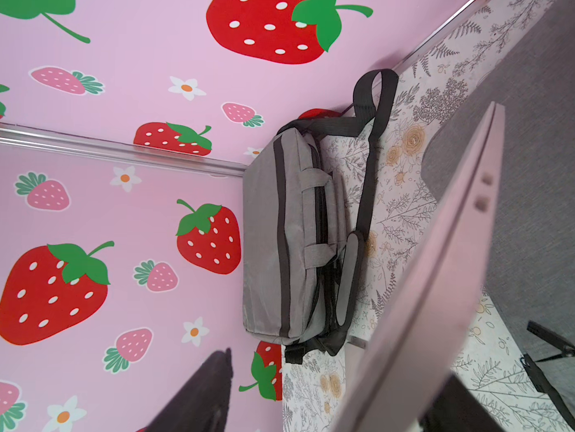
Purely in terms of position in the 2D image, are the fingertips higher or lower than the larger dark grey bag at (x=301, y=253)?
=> lower
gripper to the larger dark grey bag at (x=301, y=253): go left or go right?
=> left
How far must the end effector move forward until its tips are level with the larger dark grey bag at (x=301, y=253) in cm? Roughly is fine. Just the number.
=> 37
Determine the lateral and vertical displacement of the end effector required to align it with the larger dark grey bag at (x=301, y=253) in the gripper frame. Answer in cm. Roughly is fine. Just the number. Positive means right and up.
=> [-4, -21]
